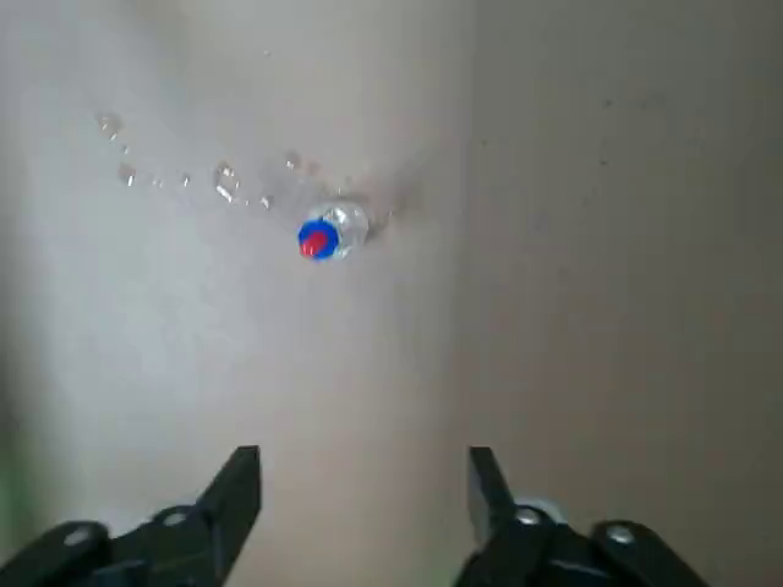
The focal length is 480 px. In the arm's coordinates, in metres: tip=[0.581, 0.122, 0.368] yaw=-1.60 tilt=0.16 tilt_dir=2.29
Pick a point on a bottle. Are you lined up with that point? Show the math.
Bottle: pixel (335, 229)
Going straight down, the gripper lands at: (426, 269)
Offset right in the image ≈ -0.074 m
Offset up in the image ≈ 0.052 m
Image right, in the arm's axes = (cos(yaw), sin(yaw)) = (cos(-1.60), sin(-1.60)) = (-0.029, -1.000)
Image up, in the arm's axes = (-sin(yaw), cos(yaw)) = (1.000, -0.029)
Move = offset right · image right + offset up · image up = -0.074 · (-0.029, -1.000) + 0.052 · (1.000, -0.029) = (0.054, 0.072) m
Goal = tip + move = (0.581, 0.122) + (0.054, 0.072) = (0.635, 0.194) m
Length of the move = √(0.054² + 0.072²) = 0.090 m
Lined up (within 0.02 m)? 0.090 ≥ 0.02, so no
